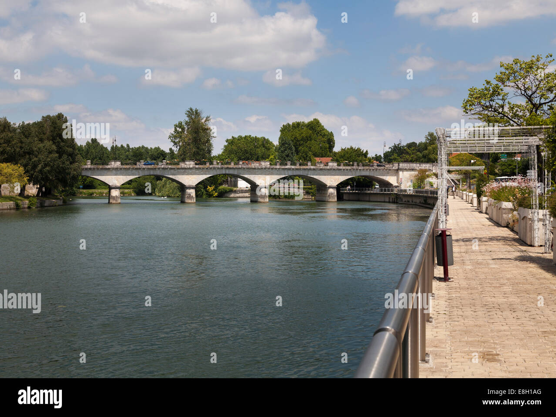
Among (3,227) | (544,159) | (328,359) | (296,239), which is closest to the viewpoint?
(328,359)

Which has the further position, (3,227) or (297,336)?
(3,227)

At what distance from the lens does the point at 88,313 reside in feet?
53.5

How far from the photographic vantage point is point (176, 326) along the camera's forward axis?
15.0 m

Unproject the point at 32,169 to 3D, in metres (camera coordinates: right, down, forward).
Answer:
(-31.51, -5.00, 69.90)

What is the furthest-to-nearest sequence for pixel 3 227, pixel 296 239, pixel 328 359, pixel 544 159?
pixel 3 227 > pixel 296 239 > pixel 544 159 > pixel 328 359

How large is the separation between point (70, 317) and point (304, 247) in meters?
17.8

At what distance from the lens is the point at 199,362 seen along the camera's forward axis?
1205cm

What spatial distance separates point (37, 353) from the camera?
12.8m

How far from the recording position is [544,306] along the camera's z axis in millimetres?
10743

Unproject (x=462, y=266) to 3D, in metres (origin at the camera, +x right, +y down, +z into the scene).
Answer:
(5.51, 1.74, 16.23)

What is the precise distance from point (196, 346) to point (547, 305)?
7.80 m

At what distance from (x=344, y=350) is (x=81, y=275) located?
552 inches

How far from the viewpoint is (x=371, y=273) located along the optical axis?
22489mm

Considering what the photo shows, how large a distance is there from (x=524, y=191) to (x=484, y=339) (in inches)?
903

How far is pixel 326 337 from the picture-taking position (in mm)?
13520

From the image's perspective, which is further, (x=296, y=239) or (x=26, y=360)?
(x=296, y=239)

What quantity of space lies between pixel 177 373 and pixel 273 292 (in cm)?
813

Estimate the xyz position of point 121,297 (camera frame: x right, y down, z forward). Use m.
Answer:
(-5.31, 3.01, 18.50)

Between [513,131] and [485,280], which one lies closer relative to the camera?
[485,280]

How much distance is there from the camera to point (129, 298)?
60.0 ft

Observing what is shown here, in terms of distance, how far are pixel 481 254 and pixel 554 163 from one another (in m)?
3.95
